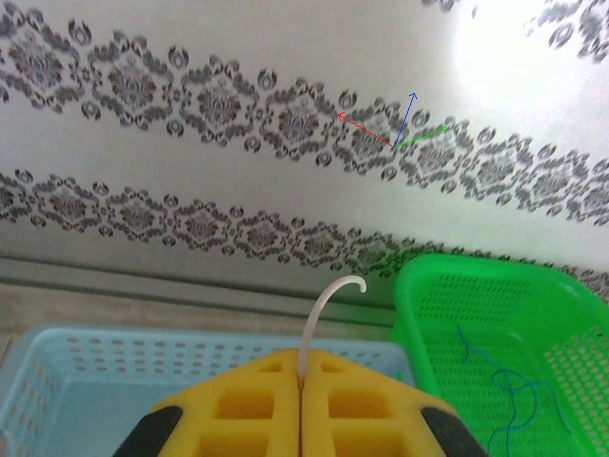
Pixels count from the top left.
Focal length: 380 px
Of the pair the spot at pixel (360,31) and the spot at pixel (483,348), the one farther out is the spot at pixel (483,348).
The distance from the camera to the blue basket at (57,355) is 27 cm.
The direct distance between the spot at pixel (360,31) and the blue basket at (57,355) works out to 31 cm.
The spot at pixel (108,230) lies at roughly 36 cm from the camera.
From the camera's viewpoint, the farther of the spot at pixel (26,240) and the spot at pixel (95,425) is the spot at pixel (26,240).
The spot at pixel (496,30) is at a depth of 24 cm.
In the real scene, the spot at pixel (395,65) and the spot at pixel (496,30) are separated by 7 cm, point to point.
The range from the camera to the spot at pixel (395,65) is 25 cm.
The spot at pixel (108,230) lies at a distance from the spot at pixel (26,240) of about 9 cm.
